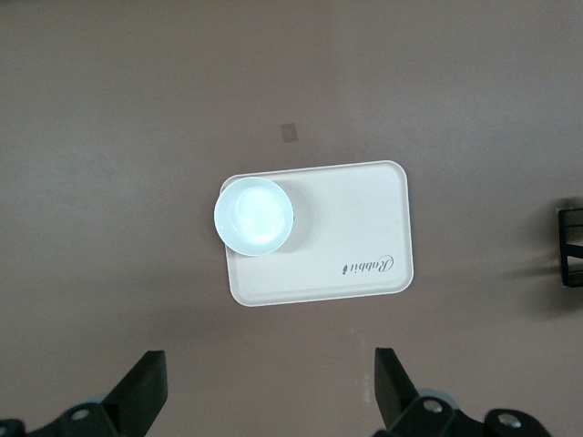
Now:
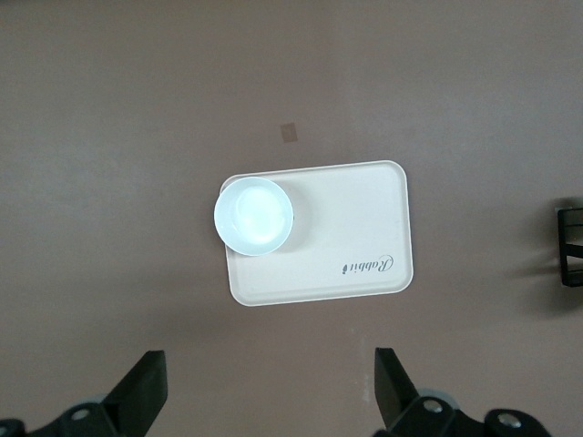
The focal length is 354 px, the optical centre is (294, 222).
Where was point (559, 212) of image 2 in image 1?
[560, 213]
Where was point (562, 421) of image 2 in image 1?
[562, 421]
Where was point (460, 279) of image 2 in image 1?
[460, 279]
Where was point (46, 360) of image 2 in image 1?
[46, 360]
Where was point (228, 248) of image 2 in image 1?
[228, 249]
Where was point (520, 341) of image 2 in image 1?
[520, 342]
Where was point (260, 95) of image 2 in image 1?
[261, 94]
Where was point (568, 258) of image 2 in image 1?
[569, 258]
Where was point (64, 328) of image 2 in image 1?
[63, 328]
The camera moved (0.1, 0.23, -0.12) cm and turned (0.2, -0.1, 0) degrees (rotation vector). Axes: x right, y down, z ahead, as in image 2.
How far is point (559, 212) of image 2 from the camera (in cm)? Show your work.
Same point in image 1: (560, 213)
Lens distortion: small
With the camera's turn undone = (560, 213) rotated by (-0.2, 0.1, 0) degrees = (561, 214)
Disparity in x = 561 - 559 = 2 px, too small to triangulate
Estimated depth ≈ 58.1 cm
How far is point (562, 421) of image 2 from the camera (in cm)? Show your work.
Same point in image 1: (562, 421)
Lens distortion: small
With the camera's turn undone = (562, 421) rotated by (-0.2, 0.1, 0) degrees = (564, 423)
Disparity in x = 564 - 562 = 2 px, too small to triangulate
Estimated depth ≈ 60.8 cm
